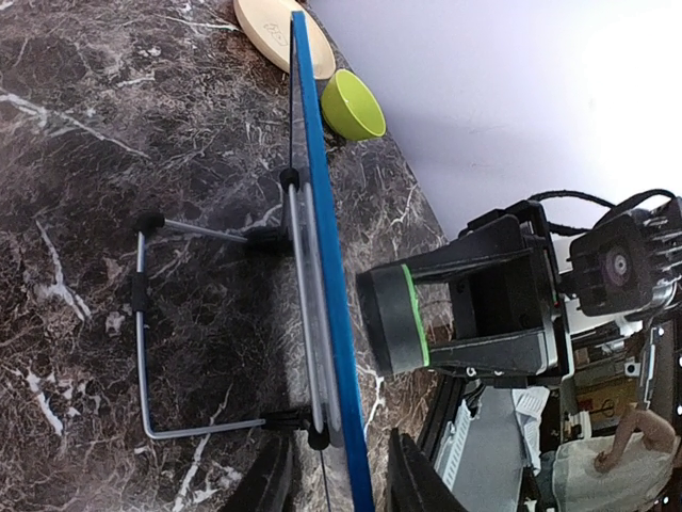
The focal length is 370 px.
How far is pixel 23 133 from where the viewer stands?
6.98 inches

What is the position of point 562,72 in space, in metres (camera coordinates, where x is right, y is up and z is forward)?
(0.438, 0.352, 0.537)

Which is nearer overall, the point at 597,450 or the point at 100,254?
the point at 100,254

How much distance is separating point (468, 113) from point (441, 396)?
0.531 meters

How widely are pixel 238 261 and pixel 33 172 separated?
0.178 m

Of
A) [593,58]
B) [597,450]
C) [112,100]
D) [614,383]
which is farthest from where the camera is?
[614,383]

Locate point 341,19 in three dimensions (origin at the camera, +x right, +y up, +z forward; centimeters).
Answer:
(2.1, 51.8, 68.3)

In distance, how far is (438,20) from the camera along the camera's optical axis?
1.976 ft

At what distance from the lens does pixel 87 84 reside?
8.85 inches

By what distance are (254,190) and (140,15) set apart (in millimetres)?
228

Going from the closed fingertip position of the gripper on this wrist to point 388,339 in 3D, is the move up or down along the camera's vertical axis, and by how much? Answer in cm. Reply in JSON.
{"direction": "up", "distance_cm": 2.6}

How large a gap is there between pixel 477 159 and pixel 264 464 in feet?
2.412

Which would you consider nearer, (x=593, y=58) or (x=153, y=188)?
(x=153, y=188)

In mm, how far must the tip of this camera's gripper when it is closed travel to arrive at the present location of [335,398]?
16

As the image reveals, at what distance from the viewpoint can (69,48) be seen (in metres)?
0.214

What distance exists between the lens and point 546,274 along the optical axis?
6.68 inches

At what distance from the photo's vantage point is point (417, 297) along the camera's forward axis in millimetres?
534

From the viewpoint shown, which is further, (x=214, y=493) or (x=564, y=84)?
(x=564, y=84)

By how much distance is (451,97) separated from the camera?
0.661 metres

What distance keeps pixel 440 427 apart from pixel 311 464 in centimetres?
26.0

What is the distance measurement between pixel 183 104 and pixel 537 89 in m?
0.626

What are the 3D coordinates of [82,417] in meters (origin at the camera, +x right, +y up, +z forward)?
(-0.146, -0.093, 0.165)

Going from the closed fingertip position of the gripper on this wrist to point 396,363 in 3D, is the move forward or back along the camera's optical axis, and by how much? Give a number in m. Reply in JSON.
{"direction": "forward", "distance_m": 0.031}

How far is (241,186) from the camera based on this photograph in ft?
1.083

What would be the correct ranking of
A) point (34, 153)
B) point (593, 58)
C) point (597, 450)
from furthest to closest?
point (597, 450), point (593, 58), point (34, 153)

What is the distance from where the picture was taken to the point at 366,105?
20.99 inches

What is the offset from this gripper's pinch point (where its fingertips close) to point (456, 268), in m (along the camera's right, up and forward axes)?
(0.055, 0.049, 0.070)
